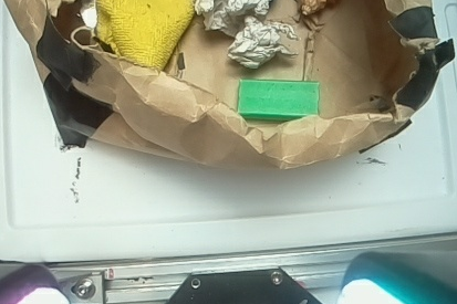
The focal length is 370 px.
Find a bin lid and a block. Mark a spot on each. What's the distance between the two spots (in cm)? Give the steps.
Bin lid: at (222, 191), depth ≈ 29.0 cm
Block: at (278, 101), depth ≈ 27.5 cm
Difference across the image ≈ 8.1 cm
Depth difference = 29.0 − 27.5 = 1.5 cm
Total distance = √(difference across the image² + depth difference²) = √(8.1² + 1.5²) = 8.2 cm
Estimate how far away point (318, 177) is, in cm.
28.9
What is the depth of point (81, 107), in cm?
25.8
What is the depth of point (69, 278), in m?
0.289
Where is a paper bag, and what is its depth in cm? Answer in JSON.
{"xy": [190, 114], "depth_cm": 17.9}
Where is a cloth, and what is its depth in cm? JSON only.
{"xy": [139, 3], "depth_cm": 26.1}
